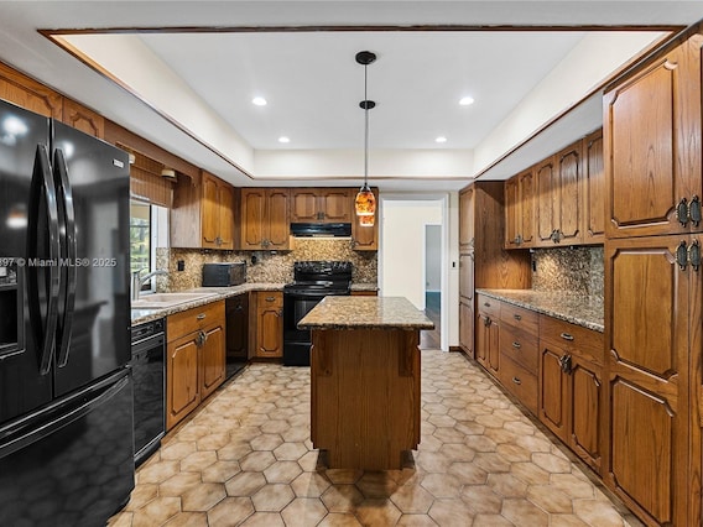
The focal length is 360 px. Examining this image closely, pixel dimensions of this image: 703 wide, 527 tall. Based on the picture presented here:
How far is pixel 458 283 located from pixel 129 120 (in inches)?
161

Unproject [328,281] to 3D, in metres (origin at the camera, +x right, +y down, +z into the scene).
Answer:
(-0.30, 0.23, 4.74)

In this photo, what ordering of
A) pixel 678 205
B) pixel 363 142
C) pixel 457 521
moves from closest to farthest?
pixel 678 205
pixel 457 521
pixel 363 142

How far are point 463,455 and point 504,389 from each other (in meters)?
1.39

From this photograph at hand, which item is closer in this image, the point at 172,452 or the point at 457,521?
the point at 457,521

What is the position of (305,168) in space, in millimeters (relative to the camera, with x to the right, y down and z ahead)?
(-551, -1129, 4324)

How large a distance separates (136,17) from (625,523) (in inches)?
124

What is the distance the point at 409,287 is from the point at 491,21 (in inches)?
297

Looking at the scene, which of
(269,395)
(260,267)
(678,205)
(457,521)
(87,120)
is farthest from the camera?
(260,267)

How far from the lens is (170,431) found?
8.64 feet

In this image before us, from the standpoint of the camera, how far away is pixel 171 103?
2486 millimetres

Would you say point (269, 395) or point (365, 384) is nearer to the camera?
point (365, 384)

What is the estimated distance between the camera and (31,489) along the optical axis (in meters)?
1.34

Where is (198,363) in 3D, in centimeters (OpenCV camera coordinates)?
(-127, 83, 302)

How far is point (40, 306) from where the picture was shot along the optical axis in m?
1.36

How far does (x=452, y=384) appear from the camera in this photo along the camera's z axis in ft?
12.2

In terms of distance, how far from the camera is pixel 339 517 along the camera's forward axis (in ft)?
5.87

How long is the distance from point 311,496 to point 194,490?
65 cm

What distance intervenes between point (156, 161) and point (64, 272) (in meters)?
2.09

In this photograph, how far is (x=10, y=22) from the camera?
56.9 inches

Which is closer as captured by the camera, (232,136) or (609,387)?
(609,387)

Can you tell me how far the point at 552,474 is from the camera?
215 cm

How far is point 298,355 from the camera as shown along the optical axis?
4.35 meters
